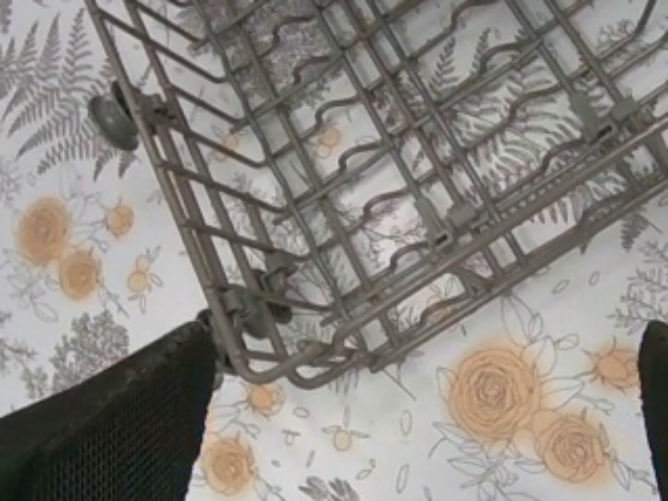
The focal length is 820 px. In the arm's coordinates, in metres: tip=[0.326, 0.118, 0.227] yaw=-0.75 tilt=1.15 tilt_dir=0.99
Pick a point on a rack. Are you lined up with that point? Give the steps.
Rack: at (395, 99)
Spot straight below the gripper: (612, 395)
Error right in the image ~ -0.095 m
Error up in the image ~ 0.142 m
Image right, in the arm's axes = (cos(yaw), sin(yaw)) = (cos(-0.75), sin(-0.75)) = (0.732, -0.682)
Image up, in the arm's axes = (-sin(yaw), cos(yaw)) = (0.682, 0.732)
Move = error right * image right + error up * image up = -0.095 * (0.732, -0.682) + 0.142 * (0.682, 0.732) = (0.027, 0.169) m
Goal = tip + move = (0.326, 0.118) + (0.027, 0.169) = (0.353, 0.287) m
Length of the move = sqrt(0.027**2 + 0.169**2) = 0.171 m
Lined up (within 0.02 m)? 0.171 >= 0.02, so no
